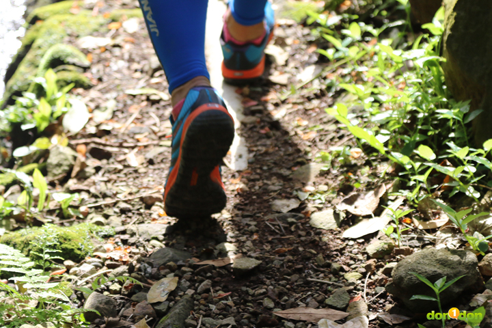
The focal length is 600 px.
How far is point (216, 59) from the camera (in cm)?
153.7
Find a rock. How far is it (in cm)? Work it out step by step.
Pixel: (432, 273)
Opposite edges: (386, 286), (477, 268)
Span in pixels = √((477 - 386)² + (286 - 268)²) = 93 px
True span ≈ 12.8 cm
Distance = focal length · true span / span in pixels = 600 · 12.8 / 93 = 82.6 cm
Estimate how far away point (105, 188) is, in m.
1.166
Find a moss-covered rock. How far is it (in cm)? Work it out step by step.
Pixel: (61, 58)
Opposite edges: (39, 61), (85, 55)
Span in pixels = √((85 - 39)² + (61 - 55)²) = 46 px
True span ≈ 11.5 cm
Distance = focal length · true span / span in pixels = 600 · 11.5 / 46 = 150.0 cm
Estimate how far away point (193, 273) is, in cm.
93.0
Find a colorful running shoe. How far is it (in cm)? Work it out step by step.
Pixel: (198, 155)
Opposite edges: (190, 216), (206, 87)
Span in pixels = √((206 - 190)² + (216 - 87)²) = 130 px
True span ≈ 20.5 cm
Distance = focal length · true span / span in pixels = 600 · 20.5 / 130 = 94.6 cm
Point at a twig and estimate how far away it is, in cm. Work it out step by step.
Pixel: (113, 143)
Opposite edges: (70, 141), (157, 144)
Span in pixels = √((157 - 70)² + (144 - 141)²) = 87 px
True span ≈ 18.7 cm
Distance = focal length · true span / span in pixels = 600 · 18.7 / 87 = 129.0 cm
